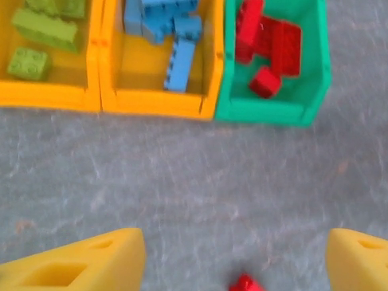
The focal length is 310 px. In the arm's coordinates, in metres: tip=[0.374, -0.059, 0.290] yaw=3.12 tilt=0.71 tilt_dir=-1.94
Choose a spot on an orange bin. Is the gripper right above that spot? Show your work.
Orange bin: pixel (212, 39)
Going straight down, the gripper lands at: (168, 206)
Offset right in the image: about 0.036 m
Offset up in the image: about 0.178 m
Image right, in the arm's axes = (cos(yaw), sin(yaw)) = (cos(3.12), sin(3.12)) = (-1.000, 0.022)
Image up, in the arm's axes = (-sin(yaw), cos(yaw)) = (-0.022, -1.000)
Move = offset right * image right + offset up * image up = 0.036 * (-1.000, 0.022) + 0.178 * (-0.022, -1.000) = (-0.040, -0.177) m
New position = tip + move = (0.374, -0.059) + (-0.040, -0.177) = (0.334, -0.236) m
Distance to move = sqrt((-0.040)^2 + (-0.177)^2) = 0.181 m
Lined up (within 0.02 m)? 0.181 >= 0.02, so no
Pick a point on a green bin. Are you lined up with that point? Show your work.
Green bin: pixel (318, 30)
Going straight down, the gripper lands at: (168, 206)
Offset right in the image: about 0.158 m
Offset up in the image: about 0.197 m
Image right, in the arm's axes = (cos(yaw), sin(yaw)) = (cos(3.12), sin(3.12)) = (-1.000, 0.022)
Image up, in the arm's axes = (-sin(yaw), cos(yaw)) = (-0.022, -1.000)
Move = offset right * image right + offset up * image up = 0.158 * (-1.000, 0.022) + 0.197 * (-0.022, -1.000) = (-0.162, -0.194) m
New position = tip + move = (0.374, -0.059) + (-0.162, -0.194) = (0.212, -0.253) m
Distance to move = sqrt((-0.162)^2 + (-0.194)^2) = 0.253 m
Lined up (within 0.02 m)? 0.253 >= 0.02, so no
